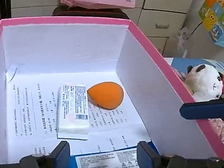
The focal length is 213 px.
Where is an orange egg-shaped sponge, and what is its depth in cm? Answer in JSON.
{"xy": [106, 98], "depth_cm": 31.5}
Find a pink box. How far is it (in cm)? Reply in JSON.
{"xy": [158, 57], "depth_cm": 26.9}
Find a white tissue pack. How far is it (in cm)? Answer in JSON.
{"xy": [73, 114], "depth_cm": 28.1}
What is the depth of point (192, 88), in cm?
36.3
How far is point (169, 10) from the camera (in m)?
1.17
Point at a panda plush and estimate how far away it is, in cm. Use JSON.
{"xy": [203, 83], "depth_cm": 34.5}
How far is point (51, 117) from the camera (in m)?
0.30
